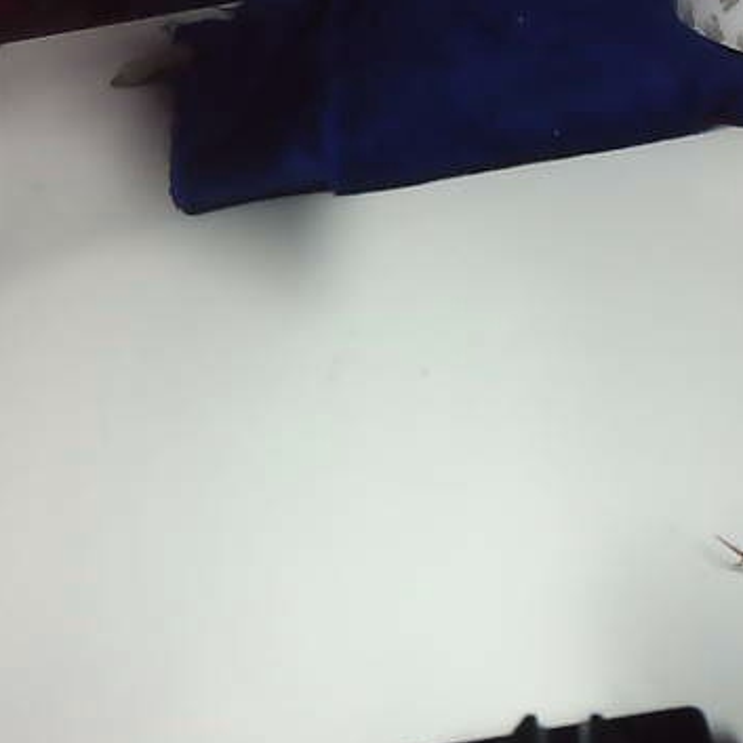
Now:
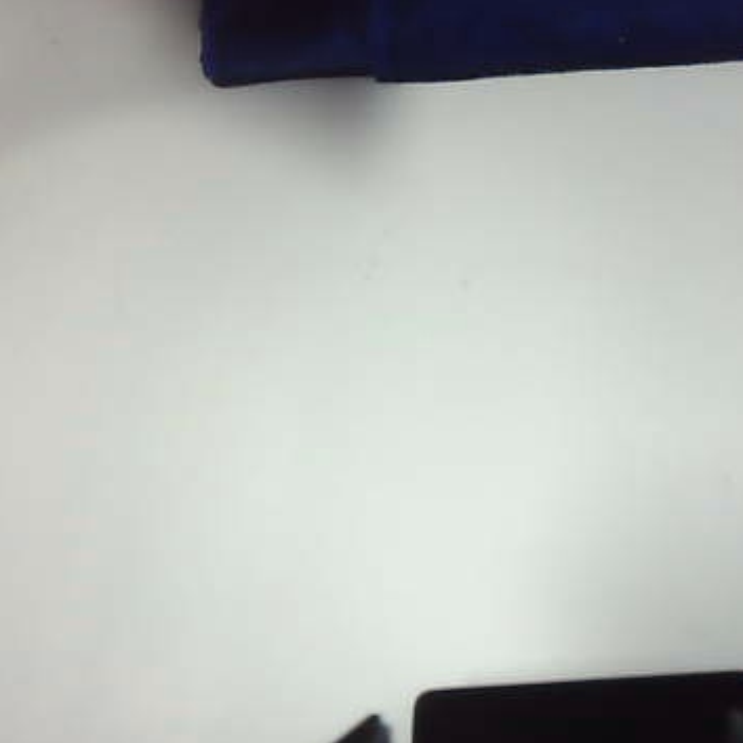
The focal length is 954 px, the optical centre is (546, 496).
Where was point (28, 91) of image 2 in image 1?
[14, 236]
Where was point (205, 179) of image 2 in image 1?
[178, 301]
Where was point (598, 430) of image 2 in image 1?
[550, 495]
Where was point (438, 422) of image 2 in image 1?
[399, 502]
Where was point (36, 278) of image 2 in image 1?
[25, 408]
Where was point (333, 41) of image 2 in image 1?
[292, 162]
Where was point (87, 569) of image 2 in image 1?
[76, 673]
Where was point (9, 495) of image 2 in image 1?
[3, 611]
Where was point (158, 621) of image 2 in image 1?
[143, 716]
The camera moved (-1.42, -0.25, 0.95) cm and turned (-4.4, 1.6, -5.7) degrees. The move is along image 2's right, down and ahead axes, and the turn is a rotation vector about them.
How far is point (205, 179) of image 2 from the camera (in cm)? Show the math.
Same point in image 1: (178, 301)
Lens distortion: small
Corrected for the turn = (178, 301) rotated by (4.4, -1.6, 5.7) degrees = (165, 182)
Shift in x = 165 - 205 = -40 px
Pixels from centre = 165 - 546 = -381 px
Depth = (focal length * move right - pixels from centre * move ahead) / shift = (954 * (-1.42) - (-381) * 0.95) / (-40) = (-1354.68 - (-361.95)) / (-40) = -992.73 / (-40) = 24.8 cm
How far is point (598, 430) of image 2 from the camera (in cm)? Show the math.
Same point in image 1: (550, 495)
Lens distortion: small
Corrected for the turn = (550, 495) rotated by (4.4, -1.6, 5.7) degrees = (527, 421)
Shift in x = 527 - 598 = -71 px
Pixels from centre = 527 - 546 = -19 px
Depth = (focal length * move right - pixels from centre * move ahead) / shift = (954 * (-1.42) - (-19) * 0.95) / (-71) = (-1354.68 - (-18.05)) / (-71) = -1336.63 / (-71) = 18.8 cm
